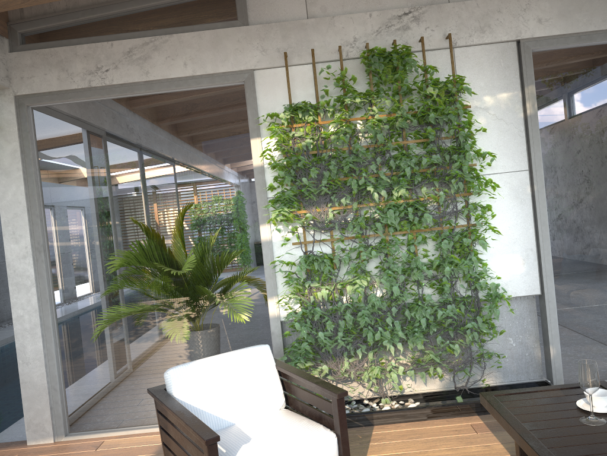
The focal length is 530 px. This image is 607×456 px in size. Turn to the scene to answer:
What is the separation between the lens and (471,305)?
12.6ft

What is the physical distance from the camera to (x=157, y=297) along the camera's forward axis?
4.04 meters

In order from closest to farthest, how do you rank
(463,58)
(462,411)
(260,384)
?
(260,384) < (462,411) < (463,58)

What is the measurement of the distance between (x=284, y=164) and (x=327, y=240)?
2.09 feet

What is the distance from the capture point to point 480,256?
397cm

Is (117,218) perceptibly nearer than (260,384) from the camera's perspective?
No

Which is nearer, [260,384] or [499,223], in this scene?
[260,384]

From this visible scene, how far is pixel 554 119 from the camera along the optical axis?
3.96 meters

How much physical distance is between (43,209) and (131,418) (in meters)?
1.74

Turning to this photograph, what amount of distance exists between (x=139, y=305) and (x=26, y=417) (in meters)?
1.20

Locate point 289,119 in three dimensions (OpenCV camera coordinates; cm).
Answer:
(-10, -80, 387)

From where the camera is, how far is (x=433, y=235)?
3790mm

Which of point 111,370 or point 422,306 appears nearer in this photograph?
point 422,306

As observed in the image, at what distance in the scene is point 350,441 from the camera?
137 inches

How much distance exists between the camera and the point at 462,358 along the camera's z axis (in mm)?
3844

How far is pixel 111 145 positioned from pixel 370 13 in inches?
86.3

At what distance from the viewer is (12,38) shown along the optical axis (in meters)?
3.98

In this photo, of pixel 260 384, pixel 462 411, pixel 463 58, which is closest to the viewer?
pixel 260 384

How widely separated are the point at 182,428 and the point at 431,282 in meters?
2.03

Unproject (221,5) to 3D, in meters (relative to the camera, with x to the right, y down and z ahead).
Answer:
(-0.62, -1.68, 3.99)

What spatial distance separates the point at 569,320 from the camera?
3.99 meters

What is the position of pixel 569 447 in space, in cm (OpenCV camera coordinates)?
(114, 94, 226)

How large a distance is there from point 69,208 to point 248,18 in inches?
78.4
